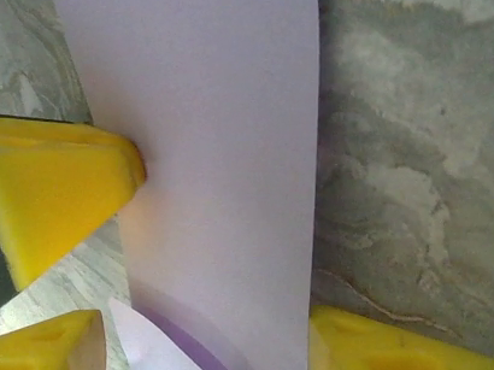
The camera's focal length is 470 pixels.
**Question:** From the tips of the fingers, how far forward along the approach axis is the paper located at (194, 41)? Reply in plain English.
**Answer:** Around 3.9 cm forward.

**Question:** Need the left-right offset of the paper located at (194, 41) wrt the fingertips. Reply in plain English.
**Answer:** It comes to 0.1 cm left.

**Question:** Up or down from the gripper's aim in the wrist cam: how far to the paper located at (194, 41)? Reply in plain English.
**Answer:** 4.8 cm up in the wrist view.

